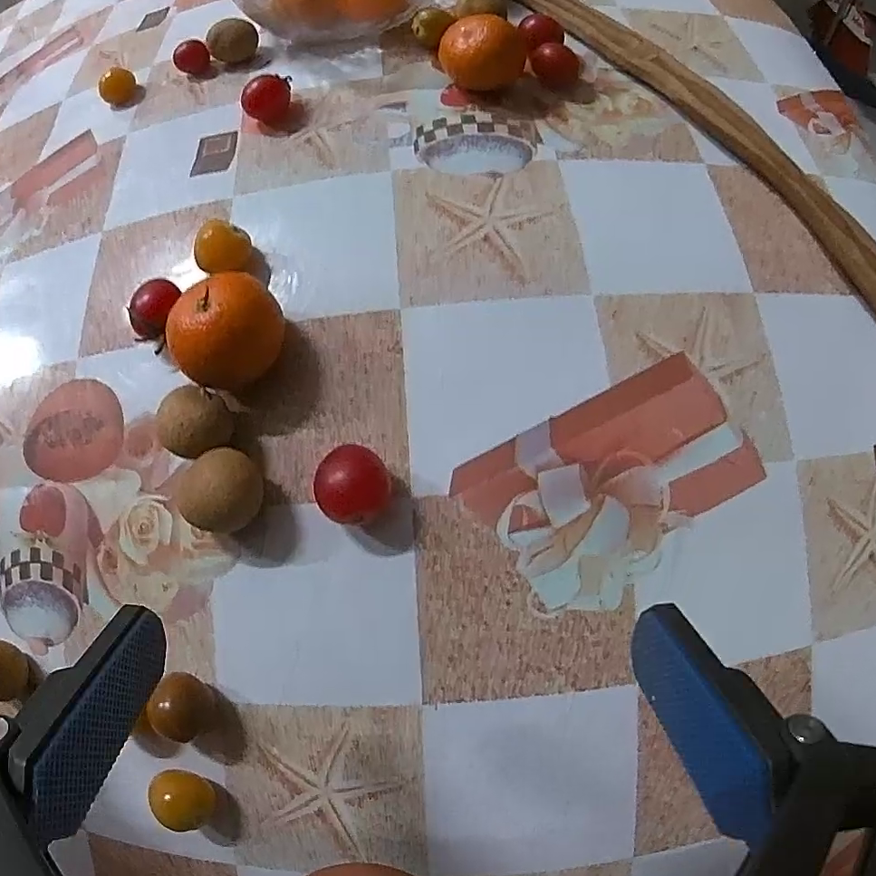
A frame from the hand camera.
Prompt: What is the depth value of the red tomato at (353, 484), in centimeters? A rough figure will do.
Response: It's roughly 15 centimeters from the lens.

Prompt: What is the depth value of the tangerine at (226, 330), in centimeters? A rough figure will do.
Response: It's roughly 16 centimeters from the lens.

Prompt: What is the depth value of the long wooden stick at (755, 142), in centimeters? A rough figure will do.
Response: It's roughly 17 centimeters from the lens.

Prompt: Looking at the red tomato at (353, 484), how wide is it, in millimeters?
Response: Around 22 millimeters across.

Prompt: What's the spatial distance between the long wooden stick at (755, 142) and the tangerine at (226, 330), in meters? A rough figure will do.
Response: It's about 0.22 meters.

